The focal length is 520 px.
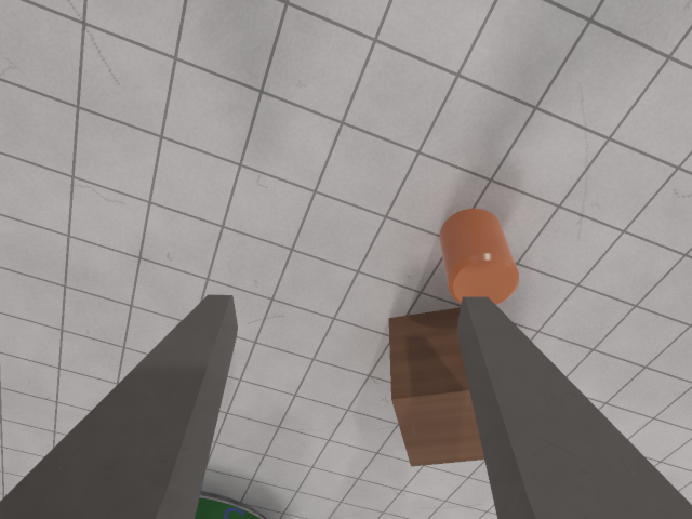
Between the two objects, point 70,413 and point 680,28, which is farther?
point 70,413

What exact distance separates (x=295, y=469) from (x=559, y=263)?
0.452 ft

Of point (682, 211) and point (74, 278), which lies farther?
point (74, 278)

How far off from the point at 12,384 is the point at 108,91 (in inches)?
5.04

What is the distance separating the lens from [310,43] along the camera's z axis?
0.116m

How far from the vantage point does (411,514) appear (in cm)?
23.4

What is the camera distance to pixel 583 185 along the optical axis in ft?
0.437

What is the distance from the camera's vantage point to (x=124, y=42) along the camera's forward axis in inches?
4.61

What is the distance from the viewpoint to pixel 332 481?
0.221 meters

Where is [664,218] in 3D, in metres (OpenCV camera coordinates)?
(0.085, -0.011, 0.138)

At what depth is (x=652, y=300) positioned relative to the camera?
6.08 inches

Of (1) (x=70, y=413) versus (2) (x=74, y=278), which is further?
(1) (x=70, y=413)

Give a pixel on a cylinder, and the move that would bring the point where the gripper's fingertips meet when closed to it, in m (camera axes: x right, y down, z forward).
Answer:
(477,256), offset (0.030, -0.012, 0.007)

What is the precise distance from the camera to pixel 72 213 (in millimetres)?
145

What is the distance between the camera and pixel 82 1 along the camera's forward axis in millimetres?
112

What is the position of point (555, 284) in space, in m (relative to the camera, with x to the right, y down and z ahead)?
(0.062, 0.008, 0.153)

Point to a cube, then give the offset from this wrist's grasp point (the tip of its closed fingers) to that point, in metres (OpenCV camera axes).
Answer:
[431, 389], offset (0.022, 0.023, 0.023)

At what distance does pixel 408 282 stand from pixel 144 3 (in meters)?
0.098

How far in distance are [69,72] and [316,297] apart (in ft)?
0.288
